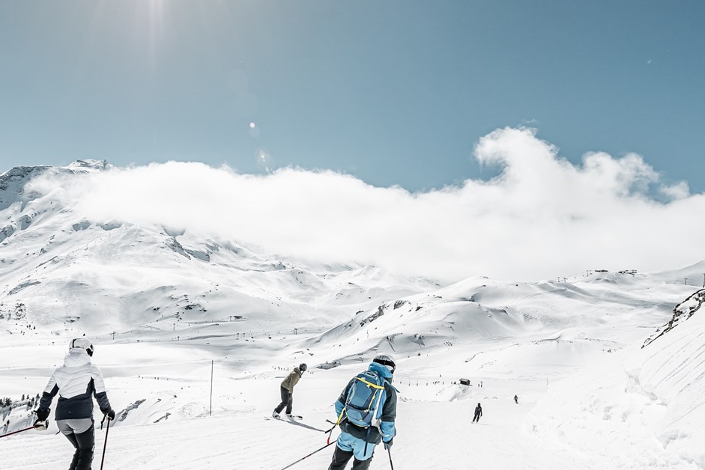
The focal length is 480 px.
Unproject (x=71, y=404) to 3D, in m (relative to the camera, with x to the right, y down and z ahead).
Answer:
(-4.00, 2.39, 6.16)

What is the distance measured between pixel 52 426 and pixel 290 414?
1454 cm

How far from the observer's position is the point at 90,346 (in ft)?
23.2

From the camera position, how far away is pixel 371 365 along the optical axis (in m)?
6.52

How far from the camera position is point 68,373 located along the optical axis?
21.0 ft

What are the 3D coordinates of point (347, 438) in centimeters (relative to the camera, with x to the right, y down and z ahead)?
(-12, 272, 618)

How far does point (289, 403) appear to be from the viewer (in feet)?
54.1

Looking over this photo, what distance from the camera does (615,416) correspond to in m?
13.1

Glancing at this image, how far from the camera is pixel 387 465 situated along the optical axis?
1022 cm

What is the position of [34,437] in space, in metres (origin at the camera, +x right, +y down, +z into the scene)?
(-7.61, 4.80, 10.21)

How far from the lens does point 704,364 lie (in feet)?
42.4

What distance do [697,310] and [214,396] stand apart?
89.9 ft

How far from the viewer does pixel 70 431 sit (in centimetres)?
617

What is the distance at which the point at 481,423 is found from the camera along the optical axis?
806 inches
